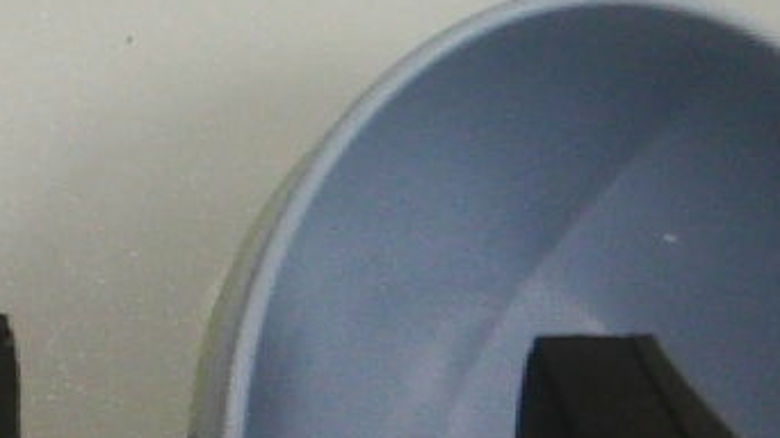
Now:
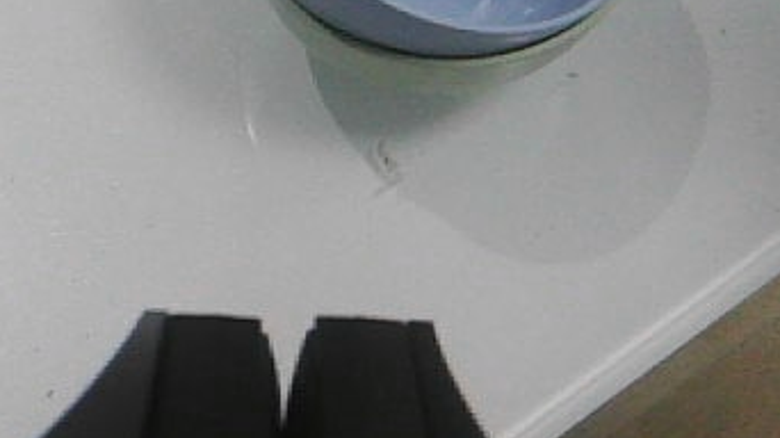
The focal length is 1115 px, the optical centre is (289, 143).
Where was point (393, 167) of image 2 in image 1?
out of view
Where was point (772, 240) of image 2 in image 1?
out of view
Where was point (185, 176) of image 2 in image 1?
out of view
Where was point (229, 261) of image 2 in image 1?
out of view
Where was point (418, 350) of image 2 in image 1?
on the gripper
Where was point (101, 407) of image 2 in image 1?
on the gripper
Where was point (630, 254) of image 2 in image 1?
out of view
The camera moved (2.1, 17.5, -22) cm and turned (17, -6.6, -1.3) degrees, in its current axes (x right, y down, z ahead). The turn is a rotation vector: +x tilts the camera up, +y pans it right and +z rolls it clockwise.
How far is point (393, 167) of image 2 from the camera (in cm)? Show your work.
Match in image 1: out of view, so can't triangulate
Estimated depth: about 37.7 cm
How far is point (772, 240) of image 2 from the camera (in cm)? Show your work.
Match in image 1: out of view, so can't triangulate
Estimated depth: about 36.7 cm
